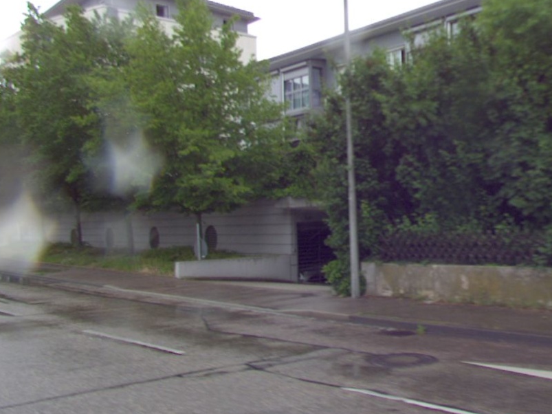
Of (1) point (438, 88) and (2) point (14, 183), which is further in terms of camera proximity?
(2) point (14, 183)

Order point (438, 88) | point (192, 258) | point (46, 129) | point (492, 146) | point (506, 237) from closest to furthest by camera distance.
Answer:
point (492, 146) → point (438, 88) → point (506, 237) → point (192, 258) → point (46, 129)

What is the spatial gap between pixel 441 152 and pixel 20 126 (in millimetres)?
19586

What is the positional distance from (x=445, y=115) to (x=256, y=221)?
42.7 ft

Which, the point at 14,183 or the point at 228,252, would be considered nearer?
the point at 228,252

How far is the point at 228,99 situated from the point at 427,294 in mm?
12306

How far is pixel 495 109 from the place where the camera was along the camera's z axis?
11186 mm

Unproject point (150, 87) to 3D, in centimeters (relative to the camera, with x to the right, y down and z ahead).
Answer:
(-383, -367, 2301)

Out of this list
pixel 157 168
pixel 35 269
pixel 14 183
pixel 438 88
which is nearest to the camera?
pixel 438 88

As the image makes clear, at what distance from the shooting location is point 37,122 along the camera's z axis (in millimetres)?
27227

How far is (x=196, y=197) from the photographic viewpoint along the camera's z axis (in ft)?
72.1

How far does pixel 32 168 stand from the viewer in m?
27.8

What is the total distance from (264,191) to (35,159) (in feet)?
37.2

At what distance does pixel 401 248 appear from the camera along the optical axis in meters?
12.9

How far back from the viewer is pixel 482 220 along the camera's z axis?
1195 centimetres

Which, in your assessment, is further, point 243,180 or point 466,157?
point 243,180

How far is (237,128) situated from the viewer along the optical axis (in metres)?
22.8

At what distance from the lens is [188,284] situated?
66.0ft

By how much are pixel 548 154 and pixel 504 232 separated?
1665 mm

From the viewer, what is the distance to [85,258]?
30619mm

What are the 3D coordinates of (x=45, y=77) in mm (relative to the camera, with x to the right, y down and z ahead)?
(-7732, -4329, 25822)

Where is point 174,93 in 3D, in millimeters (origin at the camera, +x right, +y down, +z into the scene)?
(-2875, -3250, 21265)

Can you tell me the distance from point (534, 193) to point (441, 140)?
2.65 metres
